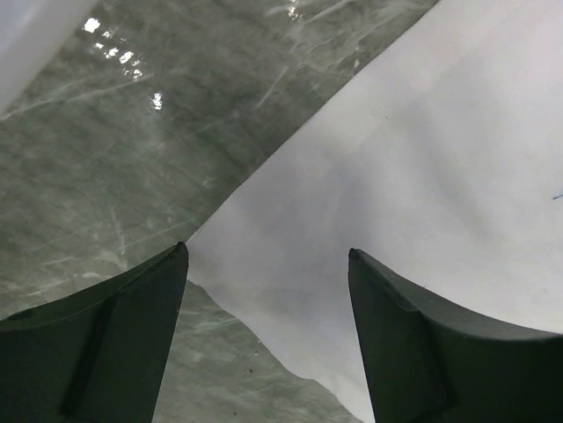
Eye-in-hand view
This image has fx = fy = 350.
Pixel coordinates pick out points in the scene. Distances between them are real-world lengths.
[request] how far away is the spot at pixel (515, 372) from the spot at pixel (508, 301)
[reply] Somewhere around 7.4 in.
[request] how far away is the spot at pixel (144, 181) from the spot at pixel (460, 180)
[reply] Somewhere around 5.7 in.
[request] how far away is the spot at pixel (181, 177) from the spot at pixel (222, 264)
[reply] Somewhere around 2.0 in.
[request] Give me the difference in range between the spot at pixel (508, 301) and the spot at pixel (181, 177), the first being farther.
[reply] 2.0 in more distance.
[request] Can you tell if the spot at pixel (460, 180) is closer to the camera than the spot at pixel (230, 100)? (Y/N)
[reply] N.
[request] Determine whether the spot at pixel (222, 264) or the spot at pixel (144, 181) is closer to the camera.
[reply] The spot at pixel (144, 181).
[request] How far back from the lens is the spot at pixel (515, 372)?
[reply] Estimated at 1.9 in.
